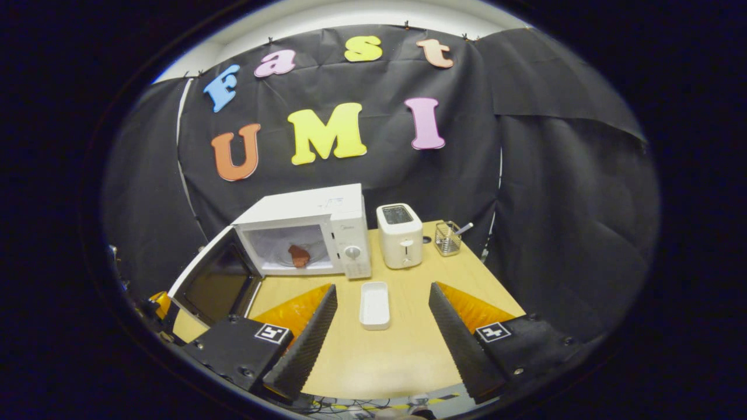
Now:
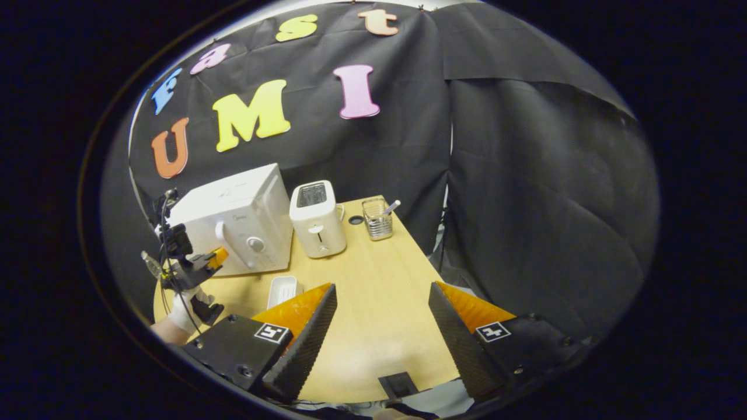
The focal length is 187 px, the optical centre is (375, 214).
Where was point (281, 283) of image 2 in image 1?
[369, 289]
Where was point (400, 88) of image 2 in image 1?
[460, 124]
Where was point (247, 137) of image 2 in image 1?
[325, 155]
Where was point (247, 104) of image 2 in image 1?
[325, 122]
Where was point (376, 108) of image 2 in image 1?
[442, 142]
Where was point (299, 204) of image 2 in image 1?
[388, 221]
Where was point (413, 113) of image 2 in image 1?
[471, 147]
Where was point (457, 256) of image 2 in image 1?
[499, 276]
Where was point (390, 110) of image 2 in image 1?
[451, 143]
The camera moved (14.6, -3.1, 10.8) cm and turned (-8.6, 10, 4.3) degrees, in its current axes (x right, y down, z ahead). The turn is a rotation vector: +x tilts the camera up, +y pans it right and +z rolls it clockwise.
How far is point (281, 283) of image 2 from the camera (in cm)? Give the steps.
Same point in image 1: (369, 289)
Lens distortion: too large to triangulate
Depth by eye ≈ 39.3 cm
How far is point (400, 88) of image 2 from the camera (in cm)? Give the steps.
Same point in image 1: (460, 124)
Lens distortion: too large to triangulate
Depth by eye ≈ 63.6 cm
